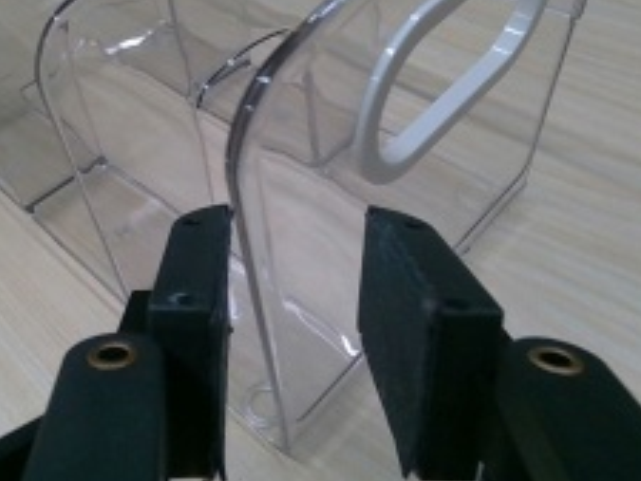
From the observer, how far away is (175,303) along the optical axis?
0.072 metres

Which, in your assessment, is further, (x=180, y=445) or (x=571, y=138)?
(x=571, y=138)

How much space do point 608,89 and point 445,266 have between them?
0.869 ft

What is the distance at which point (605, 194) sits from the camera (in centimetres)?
26.8

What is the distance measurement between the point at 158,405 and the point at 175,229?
38 millimetres

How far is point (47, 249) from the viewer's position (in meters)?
0.259

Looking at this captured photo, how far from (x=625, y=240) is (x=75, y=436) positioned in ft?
0.792

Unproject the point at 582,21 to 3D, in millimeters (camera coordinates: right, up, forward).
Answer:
(138, 118, 346)

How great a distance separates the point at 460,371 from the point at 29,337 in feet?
0.666

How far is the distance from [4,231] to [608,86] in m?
0.291

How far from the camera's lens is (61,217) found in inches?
10.63

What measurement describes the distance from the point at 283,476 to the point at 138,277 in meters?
0.098

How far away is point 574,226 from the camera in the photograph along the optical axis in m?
0.258

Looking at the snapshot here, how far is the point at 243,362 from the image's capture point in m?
0.223

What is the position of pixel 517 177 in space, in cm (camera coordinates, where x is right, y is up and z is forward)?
(7.7, 2.5, 25.9)

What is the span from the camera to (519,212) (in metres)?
0.264

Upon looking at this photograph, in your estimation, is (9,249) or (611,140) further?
(611,140)

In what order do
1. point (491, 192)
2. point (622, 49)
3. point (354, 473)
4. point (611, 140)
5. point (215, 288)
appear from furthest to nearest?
point (622, 49), point (611, 140), point (491, 192), point (354, 473), point (215, 288)

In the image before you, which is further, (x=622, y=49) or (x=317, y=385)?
(x=622, y=49)

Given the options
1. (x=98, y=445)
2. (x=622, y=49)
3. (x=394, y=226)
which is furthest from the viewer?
(x=622, y=49)

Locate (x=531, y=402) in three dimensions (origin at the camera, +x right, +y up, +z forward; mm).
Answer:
(20, -16, 65)

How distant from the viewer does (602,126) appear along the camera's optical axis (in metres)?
0.293

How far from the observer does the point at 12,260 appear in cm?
25.5
